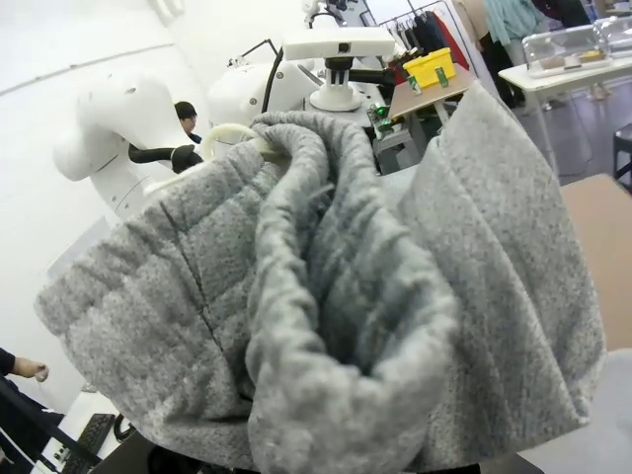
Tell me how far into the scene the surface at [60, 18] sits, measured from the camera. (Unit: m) Roughly 2.10 m
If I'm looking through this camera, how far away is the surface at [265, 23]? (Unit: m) Roughly 3.20 m
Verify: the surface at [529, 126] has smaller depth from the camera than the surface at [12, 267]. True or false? False
